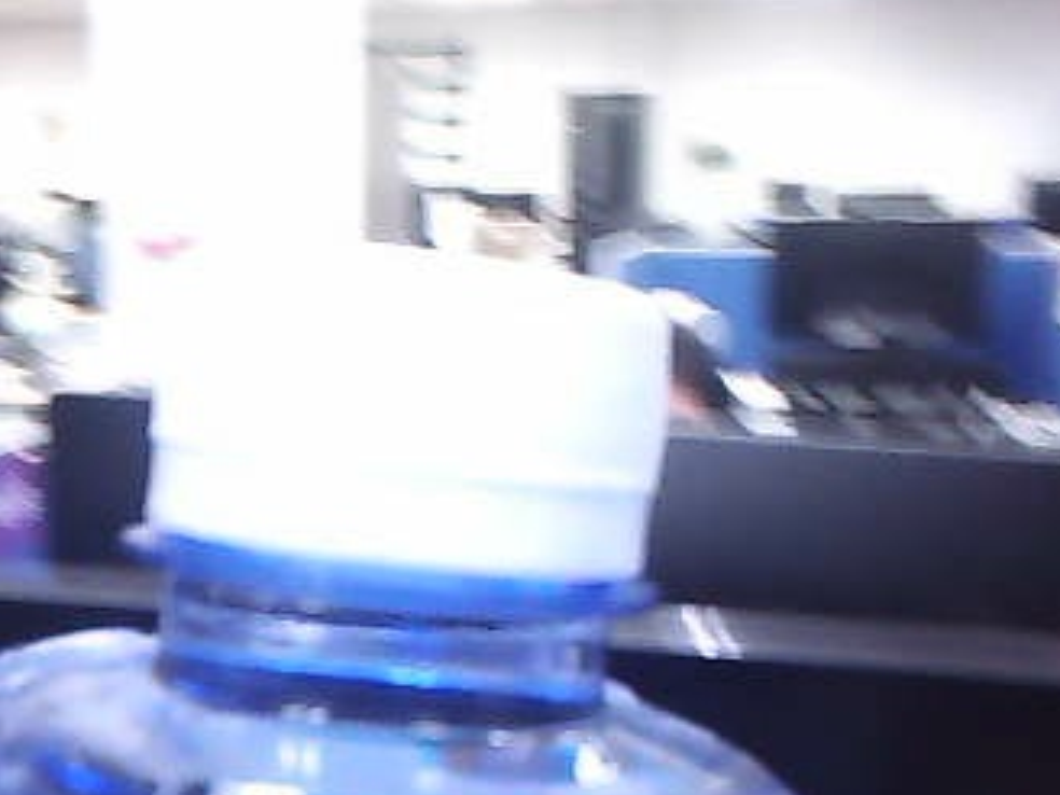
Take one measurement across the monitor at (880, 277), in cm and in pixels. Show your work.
True span: about 46.7 cm
Edges: (777, 277), (980, 277)
Span in pixels = 980 - 777 = 203 px
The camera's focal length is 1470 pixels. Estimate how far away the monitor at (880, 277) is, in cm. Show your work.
Distance from the camera = focal length * true span / span in pixels = 1470 * 46.7 / 203 = 338.2 cm
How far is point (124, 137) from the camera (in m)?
4.76
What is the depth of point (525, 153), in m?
6.78
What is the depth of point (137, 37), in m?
4.75
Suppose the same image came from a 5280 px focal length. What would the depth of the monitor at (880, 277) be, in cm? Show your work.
Distance from the camera = focal length * true span / span in pixels = 5280 * 46.7 / 203 = 1214.7 cm
